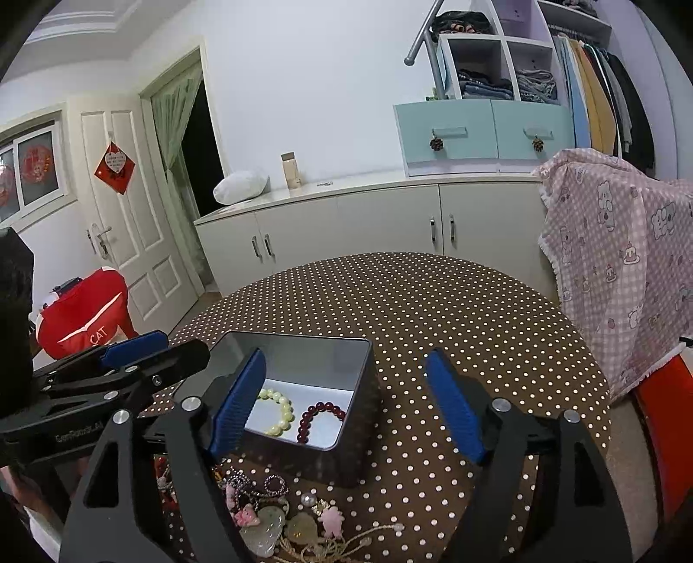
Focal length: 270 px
closer to camera (pixel (x=447, y=148) vs pixel (x=132, y=412)): Pixel (x=132, y=412)
closer to camera (pixel (x=242, y=156) vs pixel (x=458, y=389)): Pixel (x=458, y=389)
closer to camera (pixel (x=166, y=137) vs pixel (x=411, y=306)): Pixel (x=411, y=306)
pixel (x=358, y=323) distance from lens: 12.7 inches
distance pixel (x=447, y=148) to pixel (x=411, y=306): 31.0 inches
